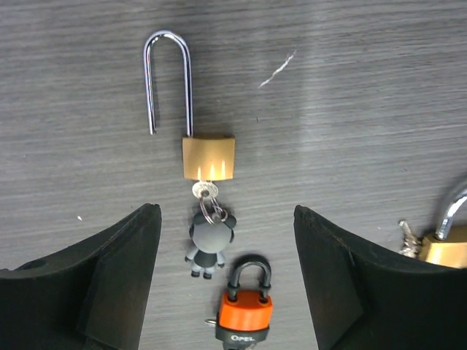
How far do I shift left or right to line up with the brass padlock seen at (443,247), in mm? Positive means left. -161
How much approach distance remains between the fingertips and the brass padlock seen at (443,247), in mm? 13
